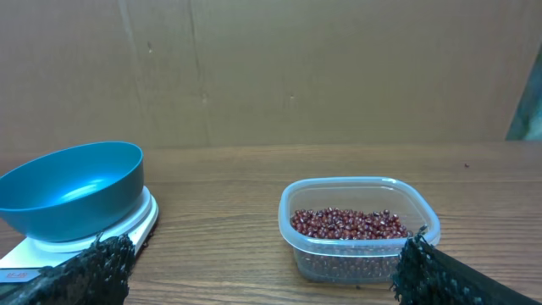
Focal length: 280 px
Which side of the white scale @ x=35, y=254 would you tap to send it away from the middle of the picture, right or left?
Right.
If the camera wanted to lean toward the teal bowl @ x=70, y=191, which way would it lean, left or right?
Left.
